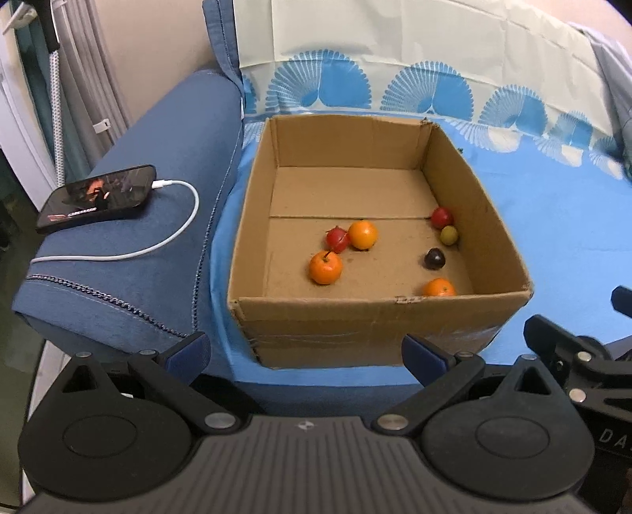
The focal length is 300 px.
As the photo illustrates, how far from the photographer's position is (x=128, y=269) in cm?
24.0

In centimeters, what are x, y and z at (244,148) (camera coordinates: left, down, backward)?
(15.0, -27.0, -63.6)

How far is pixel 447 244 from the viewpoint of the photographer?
0.387 m

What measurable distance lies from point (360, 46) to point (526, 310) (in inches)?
26.22

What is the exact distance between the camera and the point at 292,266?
37.4cm

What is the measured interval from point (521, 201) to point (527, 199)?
0.023 meters

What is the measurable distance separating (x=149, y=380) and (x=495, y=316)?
0.944 ft

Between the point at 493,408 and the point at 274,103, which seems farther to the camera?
the point at 274,103

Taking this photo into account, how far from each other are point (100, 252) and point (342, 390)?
11.63 inches

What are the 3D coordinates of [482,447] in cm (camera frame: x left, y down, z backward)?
(-3.7, 3.9, -4.5)

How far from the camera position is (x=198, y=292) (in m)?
0.347

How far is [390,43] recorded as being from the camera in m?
0.552

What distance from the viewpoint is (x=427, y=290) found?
317mm

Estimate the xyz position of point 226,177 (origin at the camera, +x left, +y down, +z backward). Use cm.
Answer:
(14.7, -15.4, -49.3)

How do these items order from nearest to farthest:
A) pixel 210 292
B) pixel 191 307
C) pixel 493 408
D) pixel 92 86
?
pixel 493 408
pixel 191 307
pixel 210 292
pixel 92 86

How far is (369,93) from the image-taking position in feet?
2.113

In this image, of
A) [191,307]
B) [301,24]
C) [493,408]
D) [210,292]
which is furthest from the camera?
[301,24]

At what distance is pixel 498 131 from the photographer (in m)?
0.644

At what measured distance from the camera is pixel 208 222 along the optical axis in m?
0.413

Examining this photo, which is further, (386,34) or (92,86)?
(92,86)

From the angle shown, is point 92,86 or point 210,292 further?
point 92,86

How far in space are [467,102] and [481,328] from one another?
0.692m
